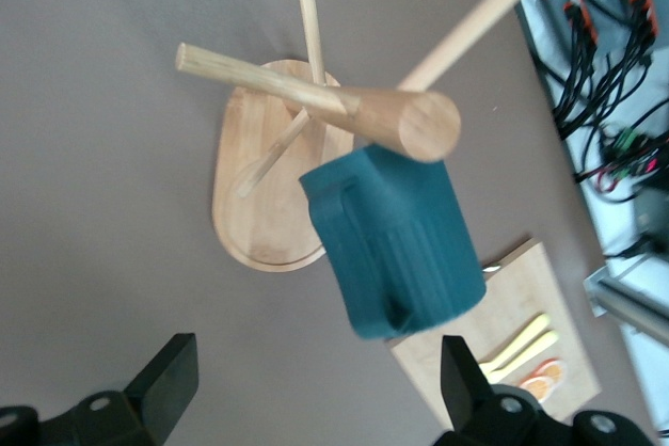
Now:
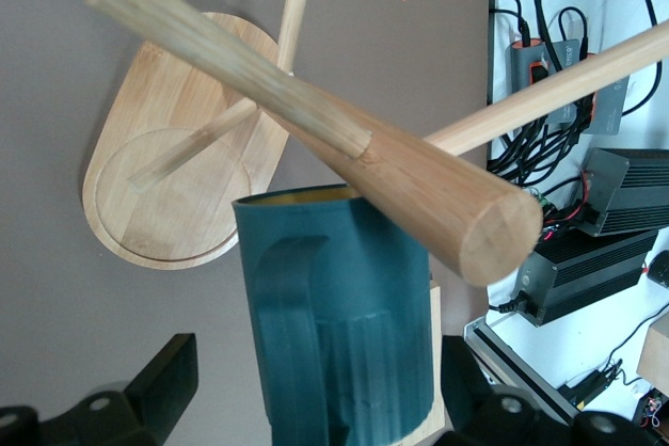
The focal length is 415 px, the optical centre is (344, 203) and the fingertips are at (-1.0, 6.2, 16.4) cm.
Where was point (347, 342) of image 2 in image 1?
[390, 246]
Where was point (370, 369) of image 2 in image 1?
[413, 263]
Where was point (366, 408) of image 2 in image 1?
[418, 291]
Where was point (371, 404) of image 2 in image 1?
[422, 290]
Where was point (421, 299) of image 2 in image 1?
[445, 210]
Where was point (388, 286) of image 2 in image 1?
[411, 202]
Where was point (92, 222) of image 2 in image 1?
[225, 244]
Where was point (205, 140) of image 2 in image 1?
[279, 150]
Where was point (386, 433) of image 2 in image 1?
[441, 310]
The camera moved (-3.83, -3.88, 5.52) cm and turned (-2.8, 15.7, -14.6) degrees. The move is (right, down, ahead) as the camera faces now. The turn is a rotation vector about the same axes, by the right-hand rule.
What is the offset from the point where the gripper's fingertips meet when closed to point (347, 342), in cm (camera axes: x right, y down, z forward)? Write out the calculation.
In image 1: (390, 246)
Lens distortion: small
Corrected for the turn = (390, 246) rotated by (2.8, -15.7, 14.6) degrees = (267, 222)
Shift in y = 222 − 342 = -120 px
Pixels from centre = 222 − 203 = 19 px
Depth = (focal length × move down − pixels from centre × move ahead) / shift = (415 × (-3.88) − 19 × 5.52) / (-120) = (-1610.2 − 104.88) / (-120) = -1715.08 / (-120) = 14.3 cm
Right of the camera = (x − centre x) × depth / focal length = (347 − 344) × 14.3 / 415 = 0.1 cm
Down from the camera = (y − centre y) × depth / focal length = (342 − 203) × 14.3 / 415 = 4.8 cm
From the fingertips = (right, down, depth) − fingertips = (0.1, 4.8, 14.3) − (-1.0, 6.2, 16.4) = (1.1, -1.4, -2.1) cm
Between the fingers? maybe
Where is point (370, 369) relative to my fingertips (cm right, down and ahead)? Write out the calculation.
In image 1: (413, 263)
Lens distortion: small
Corrected for the turn = (413, 263) rotated by (2.8, -15.7, 14.6) degrees = (285, 243)
Shift in y = 243 − 369 = -126 px
Pixels from centre = 243 − 203 = 40 px
Depth = (focal length × move down − pixels from centre × move ahead) / shift = (415 × (-3.88) − 40 × 5.52) / (-126) = (-1610.2 − 220.8) / (-126) = -1831 / (-126) = 14.5 cm
Right of the camera = (x − centre x) × depth / focal length = (370 − 344) × 14.5 / 415 = 0.9 cm
Down from the camera = (y − centre y) × depth / focal length = (369 − 203) × 14.5 / 415 = 5.8 cm
From the fingertips = (right, down, depth) − fingertips = (0.9, 5.8, 14.5) − (-1.0, 6.2, 16.4) = (1.9, -0.4, -1.9) cm
Between the fingers? yes
